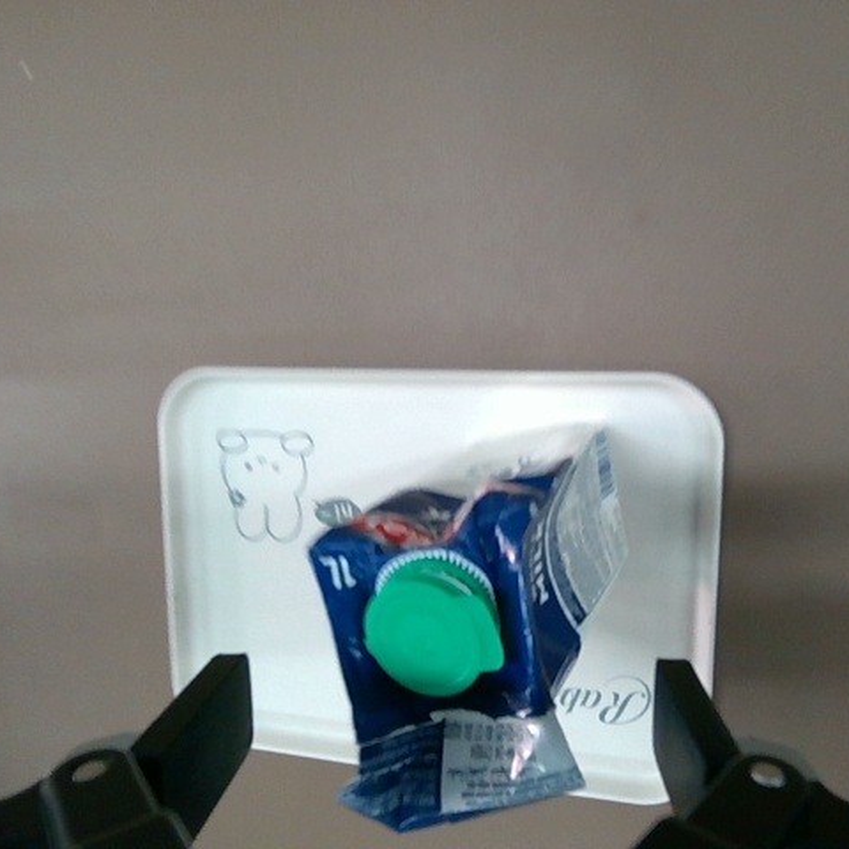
### Need the vertical delta between the gripper's pointing axis and the round green screw cap in gripper coordinates. Measure in inches. Leave out the unit. Count up as positive.
0.3

### On which side, left or right, of the fingers is the tray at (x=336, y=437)?
left

### What's the along-axis gap between the gripper tips and the tray? Measure in inches. Leave out the unit.
8.7

### To center the gripper's aim on the tray, which vertical direction in the camera picture?
up

### State the lateral offset of the round green screw cap with respect to the gripper tips. Measure in inches. Leave out the unit. Use signs: + is right.
-0.3

### If the gripper moves 0.98 in in the direction it points, is it still short of the round green screw cap, or not?
No.

